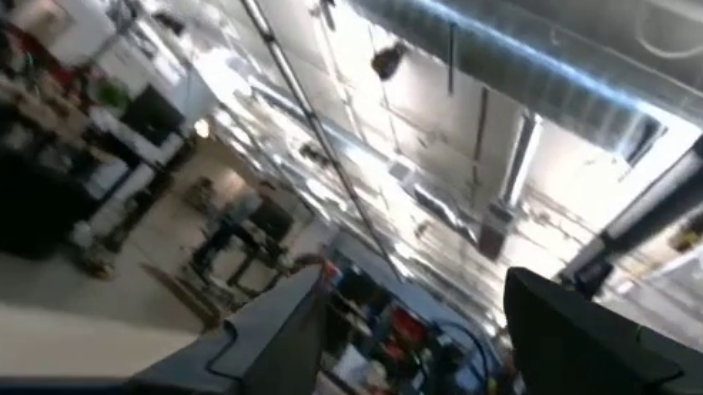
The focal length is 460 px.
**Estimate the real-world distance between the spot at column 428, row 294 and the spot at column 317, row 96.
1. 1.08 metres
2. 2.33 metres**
2.

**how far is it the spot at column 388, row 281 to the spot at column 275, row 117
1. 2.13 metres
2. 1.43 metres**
1.

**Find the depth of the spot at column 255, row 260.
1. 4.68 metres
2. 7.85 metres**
1.

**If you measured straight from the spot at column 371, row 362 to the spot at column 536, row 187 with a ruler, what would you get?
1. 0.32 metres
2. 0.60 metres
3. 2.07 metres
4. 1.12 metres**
3.

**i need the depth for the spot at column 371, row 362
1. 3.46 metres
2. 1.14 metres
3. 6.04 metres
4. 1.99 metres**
4.

